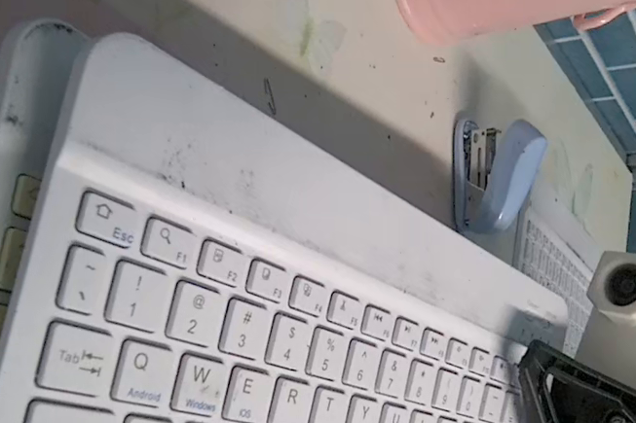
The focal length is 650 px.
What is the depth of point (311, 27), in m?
0.258
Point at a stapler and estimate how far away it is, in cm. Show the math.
Position in the image: (512, 180)
Endpoints: (453, 174), (537, 174)
Span in the image = 537 − 453 = 84 px
Real span ≈ 4.5 cm
Distance = focal length × real span / span in the image = 650 × 4.5 / 84 = 34.8 cm
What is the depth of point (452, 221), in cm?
36.8
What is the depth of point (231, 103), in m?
0.170
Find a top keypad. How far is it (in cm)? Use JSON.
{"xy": [243, 412], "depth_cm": 18.4}
